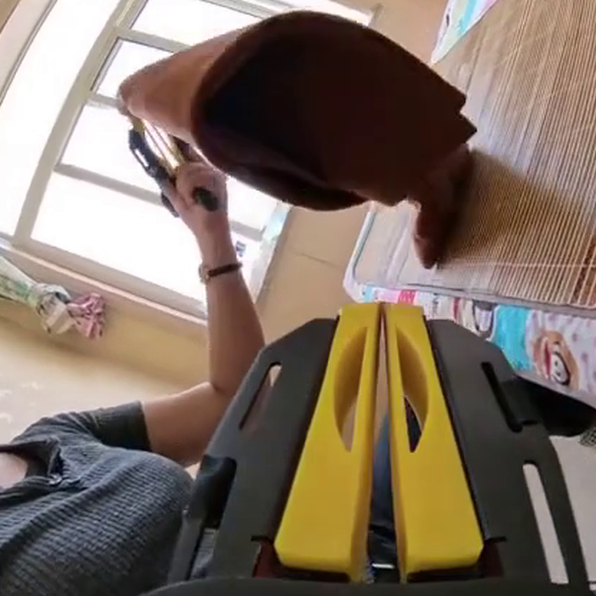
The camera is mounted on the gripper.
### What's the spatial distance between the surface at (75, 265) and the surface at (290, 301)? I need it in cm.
About 119.7 centimetres.

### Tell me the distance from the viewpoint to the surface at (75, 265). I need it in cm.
It's roughly 204.3 centimetres from the lens.

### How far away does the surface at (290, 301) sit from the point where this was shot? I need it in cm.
About 192.7 centimetres from the camera.

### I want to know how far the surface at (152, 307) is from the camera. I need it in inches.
Roughly 77.2 inches.

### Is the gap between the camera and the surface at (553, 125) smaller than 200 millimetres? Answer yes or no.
No.

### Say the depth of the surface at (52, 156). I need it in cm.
203.6 centimetres from the camera.

